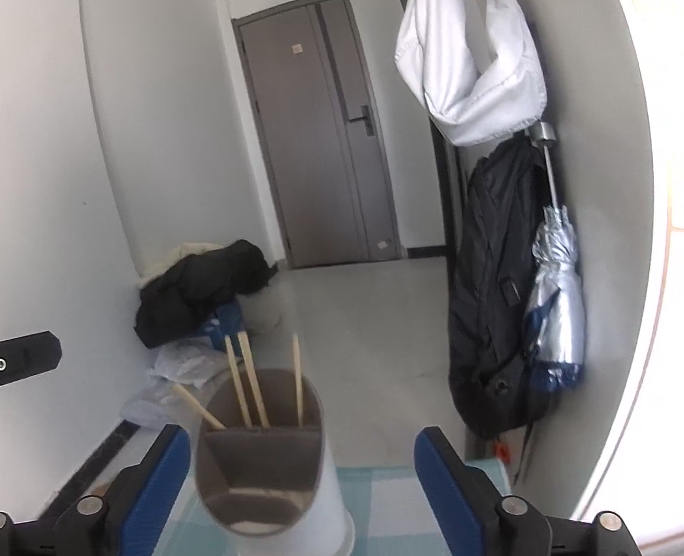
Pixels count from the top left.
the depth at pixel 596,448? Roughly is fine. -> 33 cm
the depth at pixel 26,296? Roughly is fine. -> 78 cm
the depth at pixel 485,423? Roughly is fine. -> 51 cm
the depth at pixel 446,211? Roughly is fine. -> 97 cm
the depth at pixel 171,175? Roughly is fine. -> 158 cm
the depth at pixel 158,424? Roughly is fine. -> 106 cm
